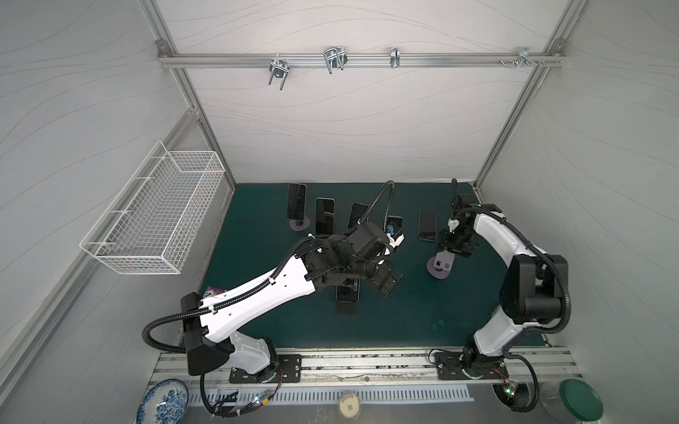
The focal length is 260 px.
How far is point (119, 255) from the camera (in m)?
0.604
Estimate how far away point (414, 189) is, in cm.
123.7
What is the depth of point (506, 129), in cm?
103.1
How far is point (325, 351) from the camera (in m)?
0.801
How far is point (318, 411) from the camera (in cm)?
69.0
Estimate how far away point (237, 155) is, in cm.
112.7
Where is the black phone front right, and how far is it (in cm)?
(427, 221), 110.3 cm
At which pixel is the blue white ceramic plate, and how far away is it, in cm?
(166, 402), 68.6 cm
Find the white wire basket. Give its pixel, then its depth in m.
(150, 230), 0.687 m
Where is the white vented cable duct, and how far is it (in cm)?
(243, 396), 71.1 cm
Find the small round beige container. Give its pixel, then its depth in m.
(349, 403), 0.611 m
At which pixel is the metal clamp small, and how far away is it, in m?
(395, 58), 0.807 m
